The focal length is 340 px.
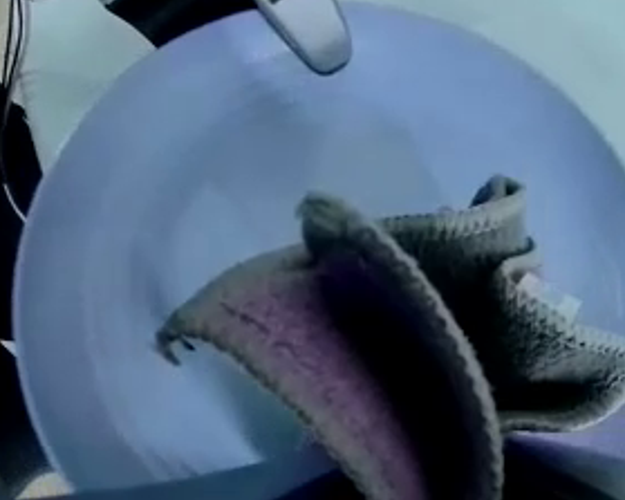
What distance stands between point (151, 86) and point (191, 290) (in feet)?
0.299

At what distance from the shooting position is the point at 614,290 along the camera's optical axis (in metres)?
0.104

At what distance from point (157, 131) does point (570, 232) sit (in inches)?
7.72

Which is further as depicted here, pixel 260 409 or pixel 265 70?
pixel 265 70

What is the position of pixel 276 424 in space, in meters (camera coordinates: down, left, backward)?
(0.063, 0.016, -0.122)

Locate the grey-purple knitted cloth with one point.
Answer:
(411, 332)

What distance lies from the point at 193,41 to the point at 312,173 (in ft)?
0.270

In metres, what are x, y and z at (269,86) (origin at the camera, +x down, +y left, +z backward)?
(-0.079, 0.024, -0.167)

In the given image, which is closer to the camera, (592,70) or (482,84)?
(482,84)

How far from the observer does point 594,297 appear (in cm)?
11.0

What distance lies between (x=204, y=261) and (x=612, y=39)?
1.255ft

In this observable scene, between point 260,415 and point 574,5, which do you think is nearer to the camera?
point 260,415

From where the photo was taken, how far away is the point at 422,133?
0.159 meters

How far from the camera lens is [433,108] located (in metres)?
0.157

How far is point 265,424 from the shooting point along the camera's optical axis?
0.402 ft

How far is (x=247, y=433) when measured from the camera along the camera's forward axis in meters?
0.122

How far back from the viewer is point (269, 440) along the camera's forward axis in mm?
120

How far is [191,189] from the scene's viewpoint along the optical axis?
158mm
